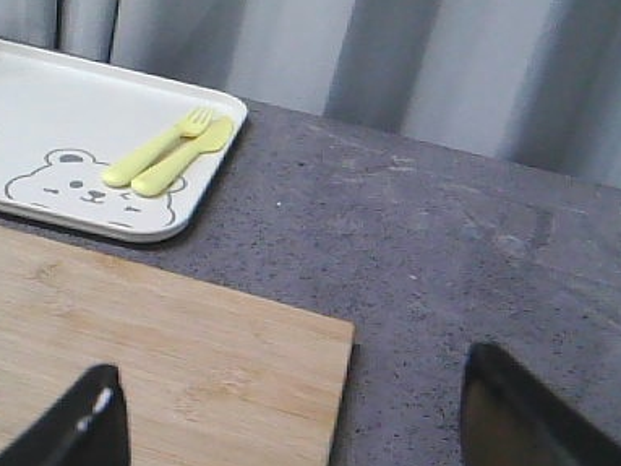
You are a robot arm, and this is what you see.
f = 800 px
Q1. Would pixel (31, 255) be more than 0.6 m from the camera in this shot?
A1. no

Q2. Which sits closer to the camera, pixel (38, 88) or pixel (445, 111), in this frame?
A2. pixel (38, 88)

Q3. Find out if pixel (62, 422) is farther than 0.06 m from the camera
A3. yes

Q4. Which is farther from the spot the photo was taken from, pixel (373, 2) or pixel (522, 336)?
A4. pixel (373, 2)

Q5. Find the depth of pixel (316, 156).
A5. 0.679 m

